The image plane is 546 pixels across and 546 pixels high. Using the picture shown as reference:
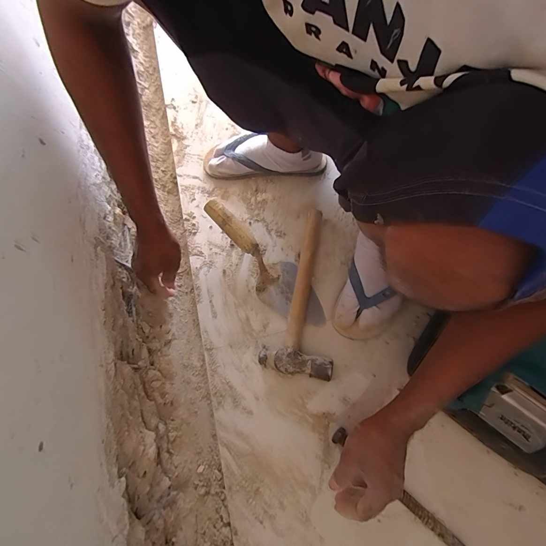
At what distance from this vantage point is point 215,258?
2.000ft

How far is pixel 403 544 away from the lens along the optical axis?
1.417 feet

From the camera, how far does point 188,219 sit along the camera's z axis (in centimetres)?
64.5

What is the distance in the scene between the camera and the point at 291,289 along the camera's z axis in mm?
574

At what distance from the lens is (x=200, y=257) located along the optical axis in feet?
2.007

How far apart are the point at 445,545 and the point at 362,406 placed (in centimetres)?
20.1

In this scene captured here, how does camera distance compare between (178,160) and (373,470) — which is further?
(178,160)

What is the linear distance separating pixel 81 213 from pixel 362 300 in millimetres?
426

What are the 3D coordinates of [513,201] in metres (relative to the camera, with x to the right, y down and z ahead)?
(0.096, -0.028, 0.124)

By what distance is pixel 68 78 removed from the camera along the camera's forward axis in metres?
0.334

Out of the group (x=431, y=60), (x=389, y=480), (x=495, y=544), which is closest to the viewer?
(x=431, y=60)

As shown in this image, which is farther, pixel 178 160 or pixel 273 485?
pixel 178 160

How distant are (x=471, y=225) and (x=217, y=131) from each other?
712 millimetres

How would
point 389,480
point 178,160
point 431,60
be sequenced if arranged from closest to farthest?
1. point 431,60
2. point 389,480
3. point 178,160

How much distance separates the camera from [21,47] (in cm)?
33.5

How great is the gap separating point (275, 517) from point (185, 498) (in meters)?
0.138

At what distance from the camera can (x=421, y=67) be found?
0.610 feet

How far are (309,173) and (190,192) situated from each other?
10.23 inches

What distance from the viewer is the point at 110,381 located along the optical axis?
34.8 centimetres

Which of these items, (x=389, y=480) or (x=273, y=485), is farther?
(x=273, y=485)

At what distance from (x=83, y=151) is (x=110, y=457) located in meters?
0.378

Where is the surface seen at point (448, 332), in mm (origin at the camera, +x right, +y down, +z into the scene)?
(225, 76, 400)

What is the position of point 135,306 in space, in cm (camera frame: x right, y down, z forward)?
(-22.7, 5.5, 51.5)
